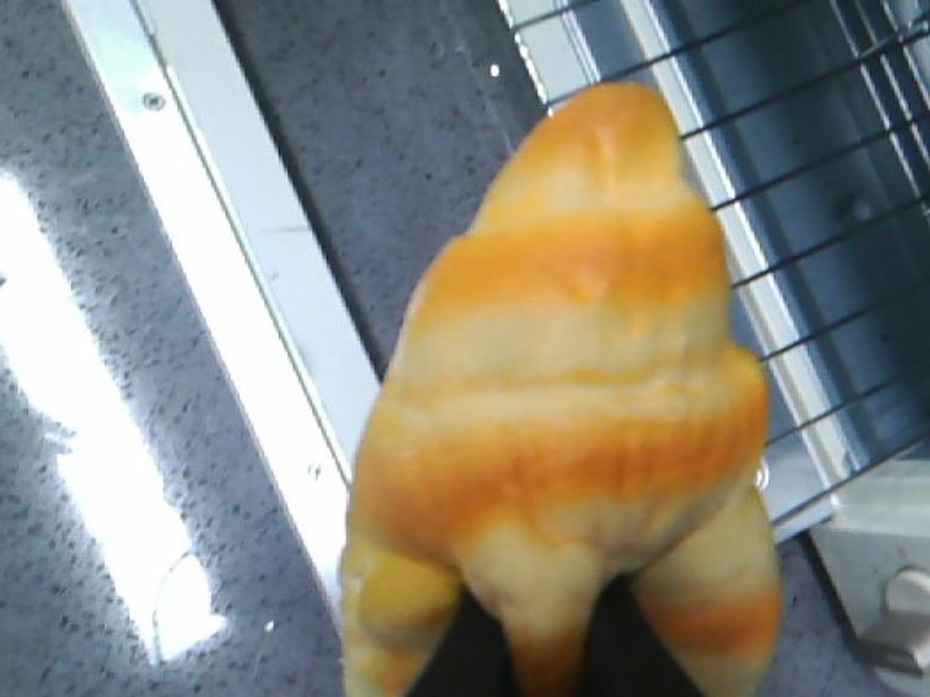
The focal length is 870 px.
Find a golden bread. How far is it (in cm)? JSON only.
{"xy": [567, 392], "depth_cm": 10.7}
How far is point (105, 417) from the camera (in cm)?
28.4
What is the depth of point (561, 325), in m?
0.108
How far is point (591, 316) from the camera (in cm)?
10.8
